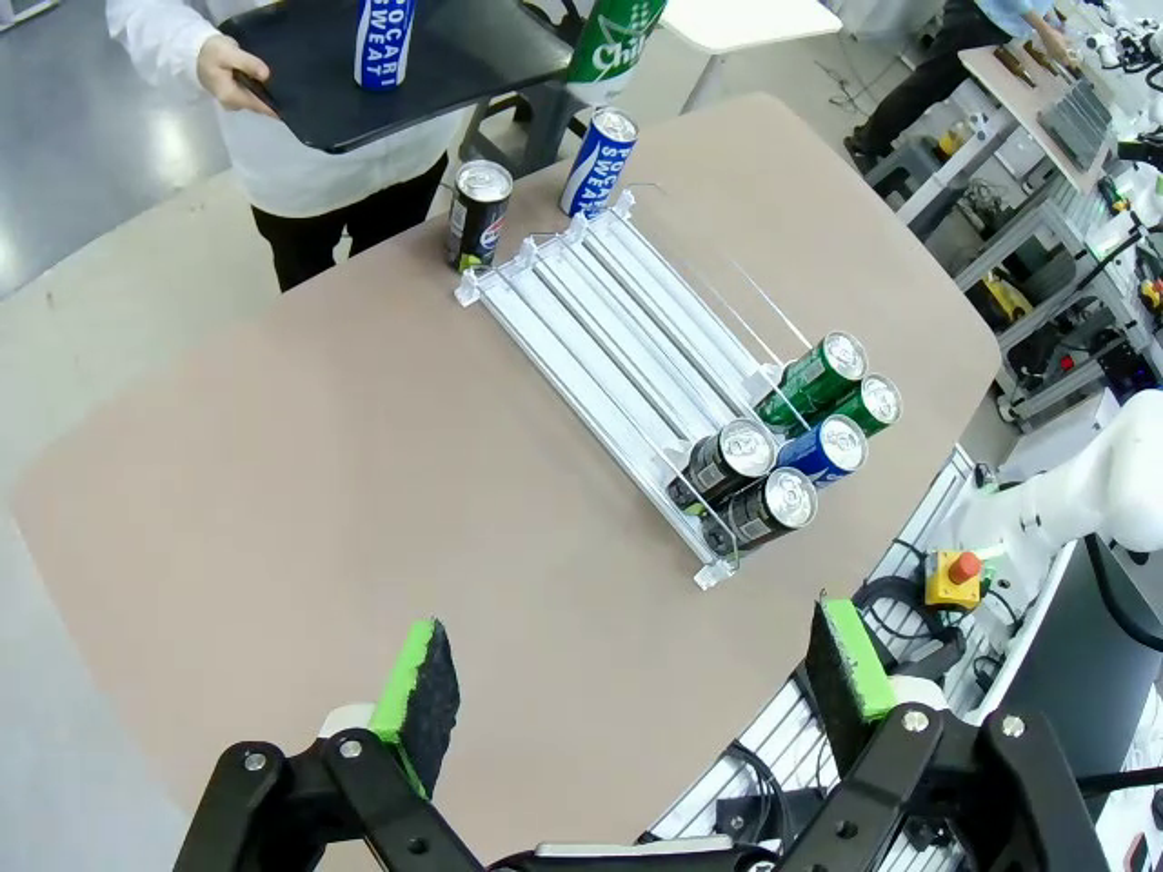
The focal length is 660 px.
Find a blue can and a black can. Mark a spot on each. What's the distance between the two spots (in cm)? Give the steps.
Blue can: at (386, 26), depth ≈ 48.9 cm
Black can: at (733, 458), depth ≈ 51.6 cm
Difference in the image plane ≈ 48.6 cm
Depth difference = 51.6 - 48.9 = 2.7 cm
Total distance = √(difference in the image plane² + depth difference²) = √(48.6² + 2.7²) = 48.7 cm
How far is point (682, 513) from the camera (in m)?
0.62
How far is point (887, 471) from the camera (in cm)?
73.0
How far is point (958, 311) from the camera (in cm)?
90.3
